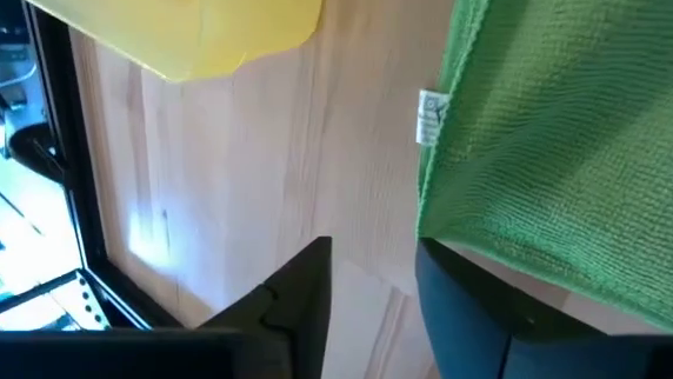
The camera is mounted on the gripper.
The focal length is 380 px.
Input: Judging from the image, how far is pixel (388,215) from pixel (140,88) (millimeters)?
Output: 199
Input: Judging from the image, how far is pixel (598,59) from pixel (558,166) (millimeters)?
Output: 34
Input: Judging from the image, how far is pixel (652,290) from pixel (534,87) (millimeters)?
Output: 75
